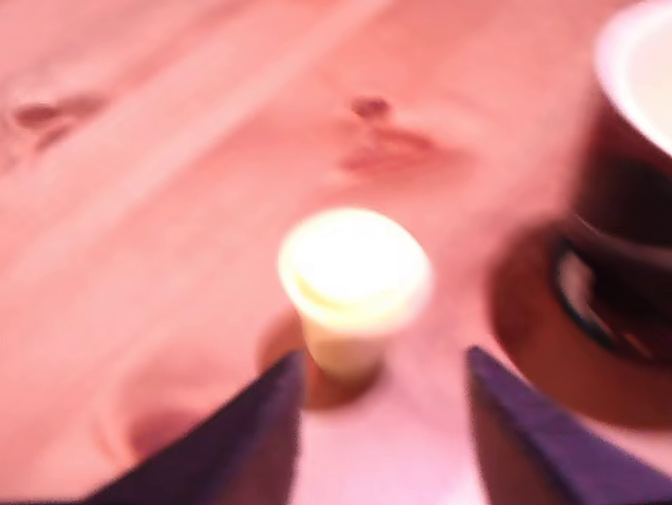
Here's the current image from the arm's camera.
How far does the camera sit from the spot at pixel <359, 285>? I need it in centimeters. 16.1 cm
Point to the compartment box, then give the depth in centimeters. no compartment box visible
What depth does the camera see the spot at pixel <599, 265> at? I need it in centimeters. 18.1 cm
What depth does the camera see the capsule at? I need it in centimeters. 16.0 cm
